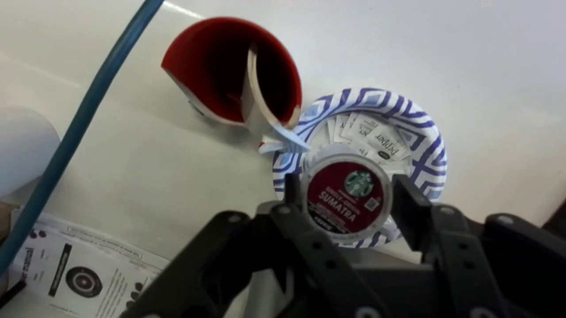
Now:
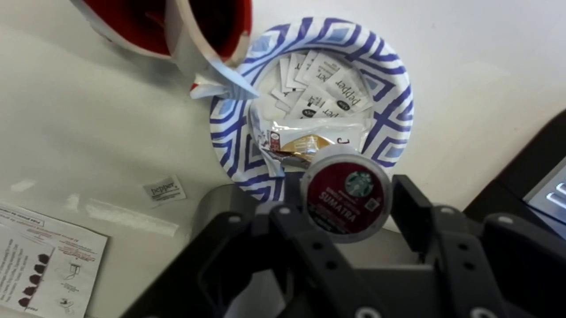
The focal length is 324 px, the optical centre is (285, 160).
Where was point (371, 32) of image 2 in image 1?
[400, 96]
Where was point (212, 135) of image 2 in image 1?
[274, 181]
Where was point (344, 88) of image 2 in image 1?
[383, 141]
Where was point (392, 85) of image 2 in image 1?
[424, 137]
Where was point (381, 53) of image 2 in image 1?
[410, 111]
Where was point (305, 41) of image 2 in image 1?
[346, 106]
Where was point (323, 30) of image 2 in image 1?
[360, 97]
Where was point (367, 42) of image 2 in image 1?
[397, 104]
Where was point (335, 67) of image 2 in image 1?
[374, 124]
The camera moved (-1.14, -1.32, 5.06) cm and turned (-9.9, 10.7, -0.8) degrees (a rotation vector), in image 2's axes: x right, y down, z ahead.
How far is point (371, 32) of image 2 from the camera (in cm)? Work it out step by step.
In image 1: (400, 96)
Lens distortion: small
With the camera's turn undone = (400, 96) rotated by (9.9, -10.7, 0.8) degrees = (340, 41)
Shift in x = 340 - 371 = -31 px
Pixels from centre = 340 - 285 = 55 px
Depth = (focal length × move right - pixels from centre × move ahead) / shift = (324 × (-1.14) - 55 × 5.06) / (-31) = (-369.36 - 278.3) / (-31) = -647.66 / (-31) = 20.9 cm
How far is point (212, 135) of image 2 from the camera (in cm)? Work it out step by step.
In image 1: (274, 181)
Lens distortion: small
With the camera's turn undone = (274, 181) rotated by (9.9, -10.7, 0.8) degrees = (212, 124)
Shift in y = 124 - 135 = -11 px
Pixels from centre = 124 - 160 = -36 px
Depth = (focal length × move down - pixels from centre × move ahead) / shift = (324 × (-1.32) - (-36) × 5.06) / (-11) = (-427.68 - (-182.16)) / (-11) = -245.52 / (-11) = 22.3 cm
